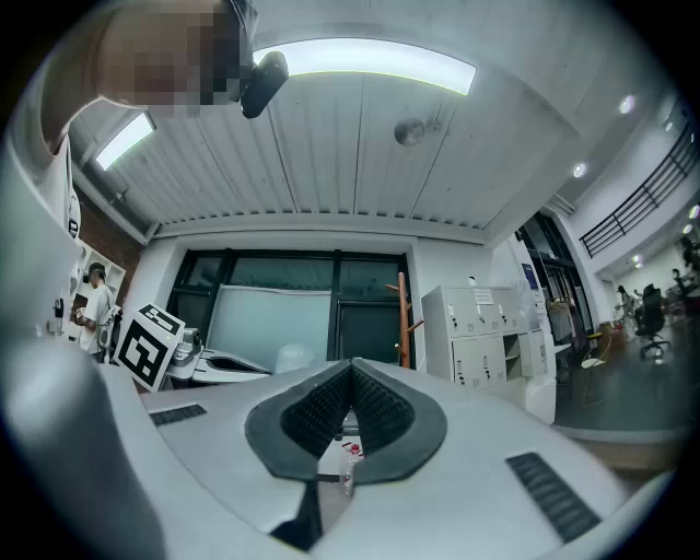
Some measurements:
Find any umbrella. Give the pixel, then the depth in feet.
No umbrella in view
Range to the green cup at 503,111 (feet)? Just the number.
Green cup not found
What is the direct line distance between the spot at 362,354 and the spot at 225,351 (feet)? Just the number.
5.6
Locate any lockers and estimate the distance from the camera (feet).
480,334, 3.7 feet
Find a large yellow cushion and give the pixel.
Not in view
